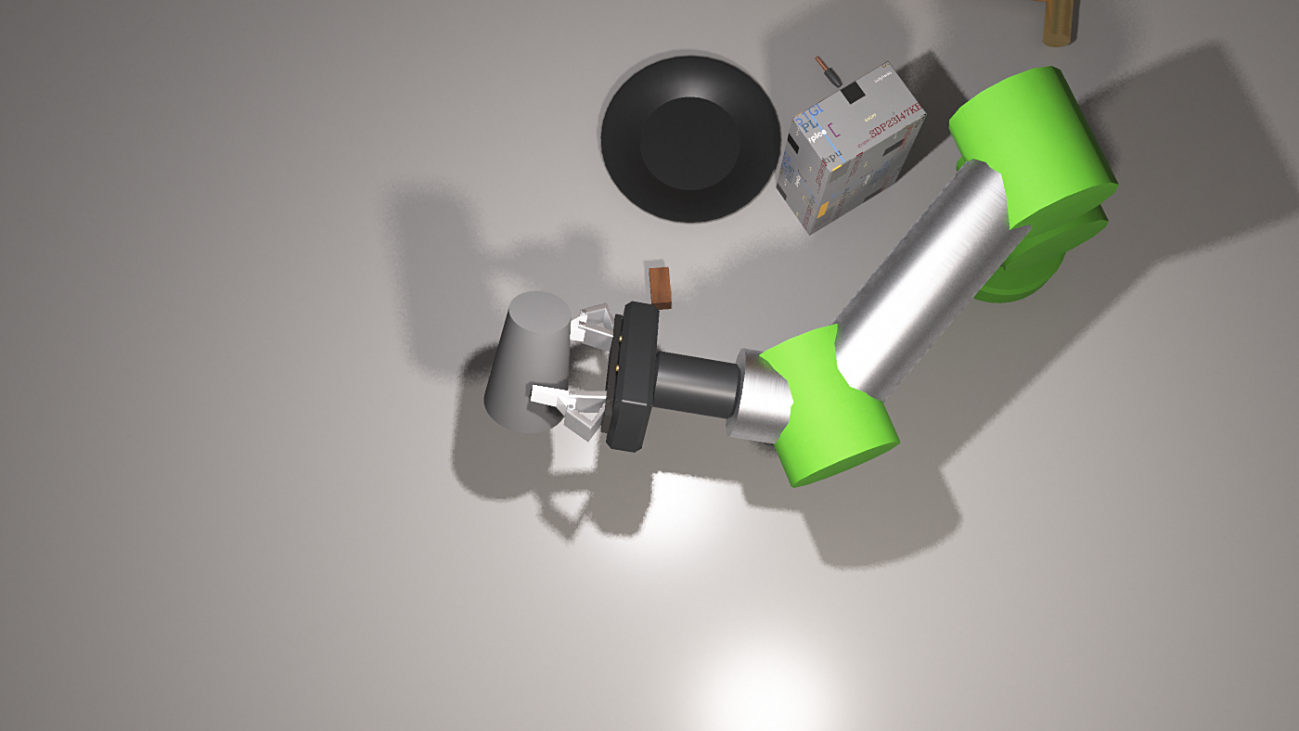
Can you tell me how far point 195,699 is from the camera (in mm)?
1173

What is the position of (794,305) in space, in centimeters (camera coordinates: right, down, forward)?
(13.9, -5.7, 125.3)

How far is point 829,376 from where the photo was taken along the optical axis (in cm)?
101.1

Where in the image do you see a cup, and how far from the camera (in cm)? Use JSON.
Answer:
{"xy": [530, 362], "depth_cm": 100.0}

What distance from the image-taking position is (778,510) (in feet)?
3.962

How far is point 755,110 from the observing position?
4.221 ft

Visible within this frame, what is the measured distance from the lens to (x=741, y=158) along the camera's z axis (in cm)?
128.2

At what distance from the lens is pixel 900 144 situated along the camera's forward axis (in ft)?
3.806

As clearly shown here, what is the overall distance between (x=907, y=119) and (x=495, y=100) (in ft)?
1.383

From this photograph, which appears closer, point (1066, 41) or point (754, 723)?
point (754, 723)

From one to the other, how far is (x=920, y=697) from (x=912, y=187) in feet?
1.582

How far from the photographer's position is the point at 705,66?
1296 millimetres

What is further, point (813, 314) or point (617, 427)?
point (813, 314)

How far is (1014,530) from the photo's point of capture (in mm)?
1201

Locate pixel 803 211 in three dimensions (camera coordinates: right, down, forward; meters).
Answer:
(0.146, -0.146, 1.240)

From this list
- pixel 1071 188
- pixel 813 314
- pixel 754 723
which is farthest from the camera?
pixel 813 314

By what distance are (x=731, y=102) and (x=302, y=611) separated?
2.078ft

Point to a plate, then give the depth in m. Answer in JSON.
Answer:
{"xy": [690, 139], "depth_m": 1.289}

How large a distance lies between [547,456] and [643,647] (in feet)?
0.642
